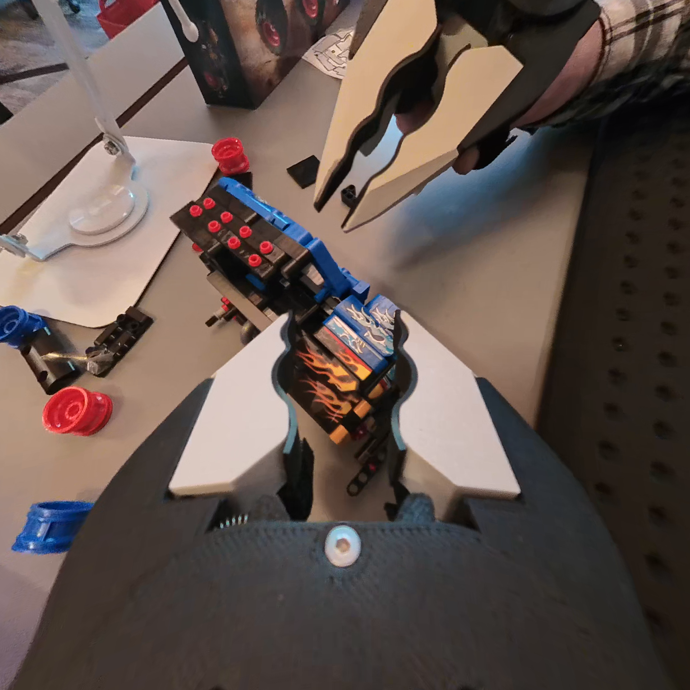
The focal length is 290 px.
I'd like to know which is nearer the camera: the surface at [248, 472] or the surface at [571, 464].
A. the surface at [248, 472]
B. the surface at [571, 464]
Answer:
A.
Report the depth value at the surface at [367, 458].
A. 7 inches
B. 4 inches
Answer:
A.
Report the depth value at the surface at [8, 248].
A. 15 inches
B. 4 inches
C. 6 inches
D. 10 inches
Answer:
D.
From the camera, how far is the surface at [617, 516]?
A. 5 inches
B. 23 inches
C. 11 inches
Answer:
A.
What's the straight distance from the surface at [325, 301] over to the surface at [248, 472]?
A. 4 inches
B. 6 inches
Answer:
A.
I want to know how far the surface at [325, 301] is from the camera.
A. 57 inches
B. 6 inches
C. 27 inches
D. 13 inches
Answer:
B.
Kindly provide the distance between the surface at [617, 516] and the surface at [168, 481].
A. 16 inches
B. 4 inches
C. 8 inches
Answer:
C.
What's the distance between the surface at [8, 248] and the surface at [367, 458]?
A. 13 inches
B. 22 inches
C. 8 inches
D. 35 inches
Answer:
A.
